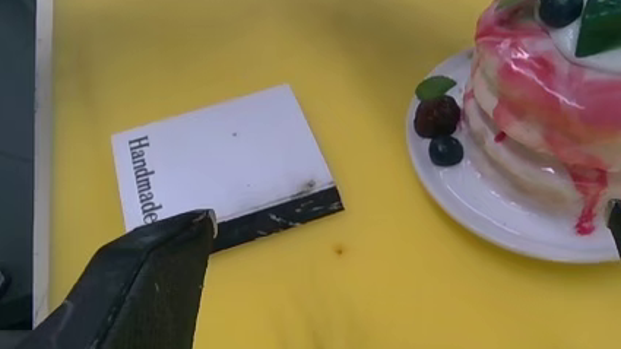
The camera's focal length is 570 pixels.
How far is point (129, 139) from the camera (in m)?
0.254
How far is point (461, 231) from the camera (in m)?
0.230
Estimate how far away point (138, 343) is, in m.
0.069
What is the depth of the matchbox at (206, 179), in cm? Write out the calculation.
Real size ≈ 8.5 cm
Endpoints: (121, 205), (319, 147)
Size in pixels = √((319 - 121)² + (205 - 147)²) = 206 px
Depth = focal length × real size / size in pixels = 570 × 8.5 / 206 = 23.5 cm
